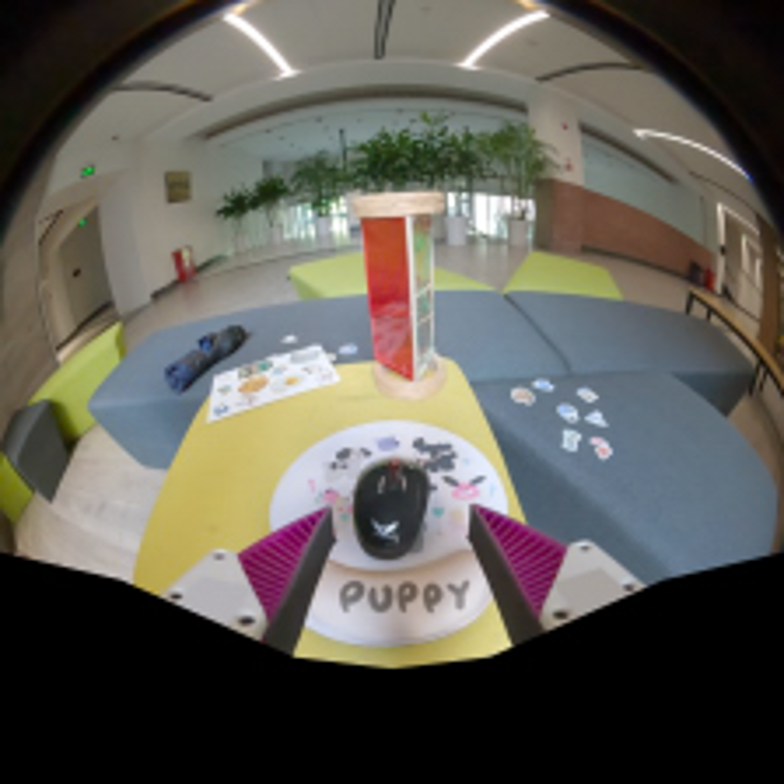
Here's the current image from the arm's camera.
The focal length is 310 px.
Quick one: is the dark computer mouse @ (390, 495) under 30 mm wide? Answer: No.
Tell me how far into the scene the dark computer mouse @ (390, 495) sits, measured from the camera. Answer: Approximately 23.1 cm.
